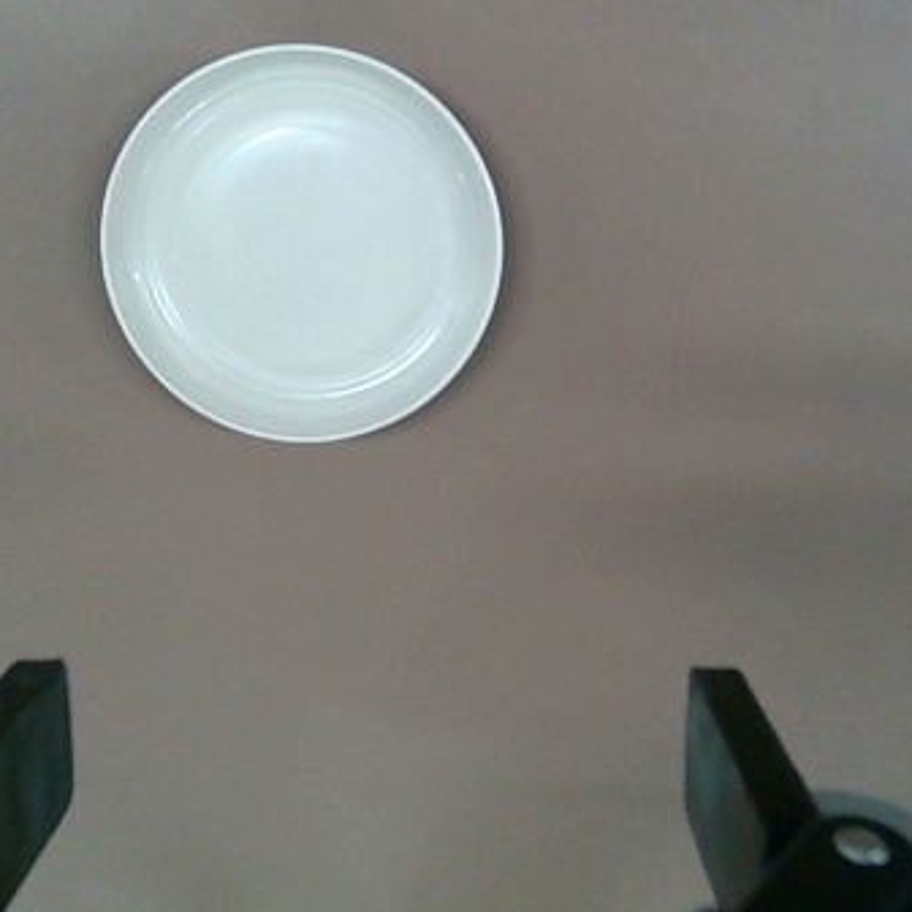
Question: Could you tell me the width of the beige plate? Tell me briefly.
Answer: Looks like 20.0 cm.

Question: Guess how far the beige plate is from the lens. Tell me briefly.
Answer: Estimated at 53.9 cm.

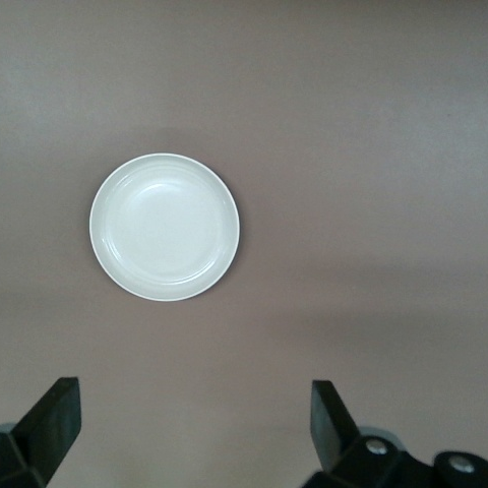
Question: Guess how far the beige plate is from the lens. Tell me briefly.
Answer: Estimated at 54.1 cm.

